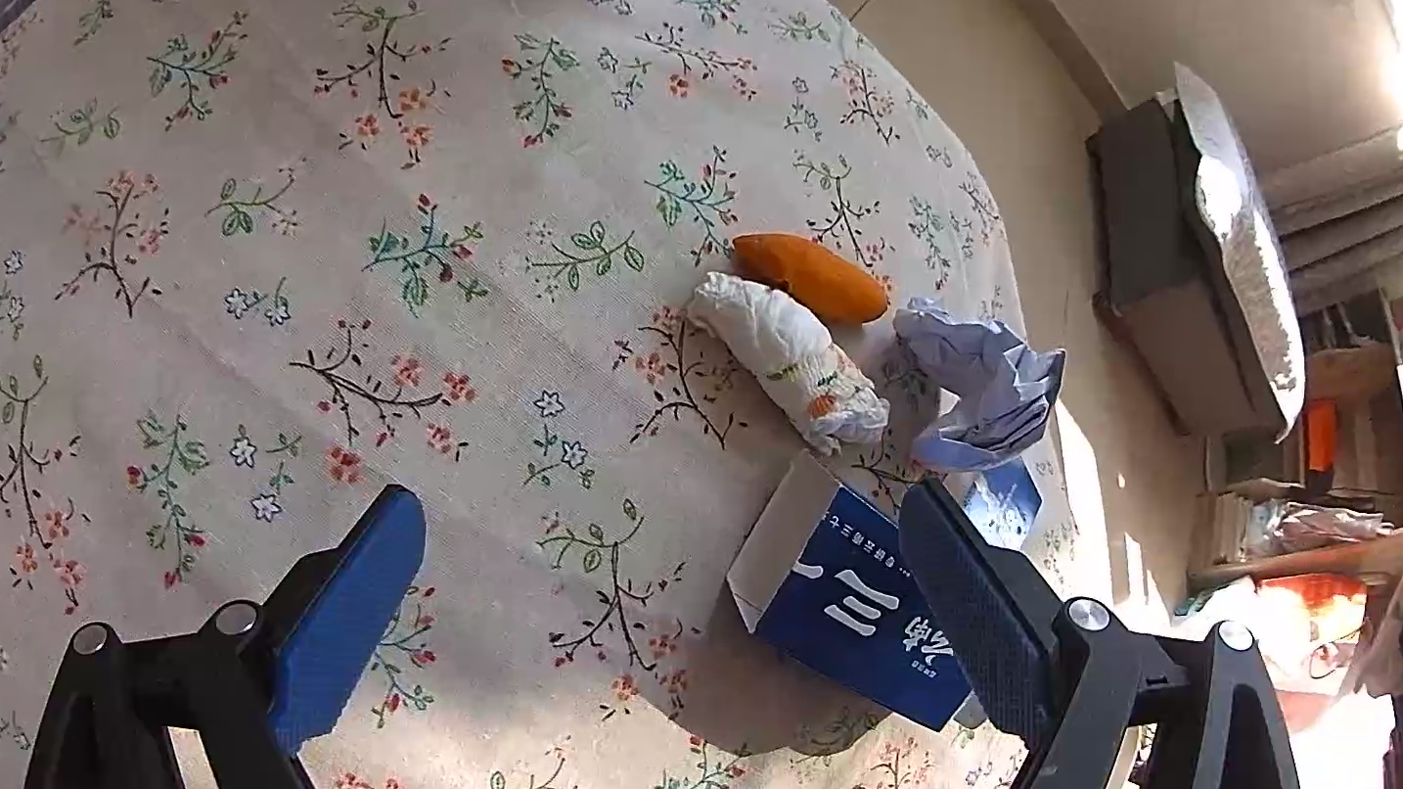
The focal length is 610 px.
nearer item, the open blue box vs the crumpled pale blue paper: open blue box
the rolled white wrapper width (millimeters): 32
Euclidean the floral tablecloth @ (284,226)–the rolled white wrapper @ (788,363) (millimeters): 179
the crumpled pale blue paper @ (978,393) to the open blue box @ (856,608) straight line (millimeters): 103
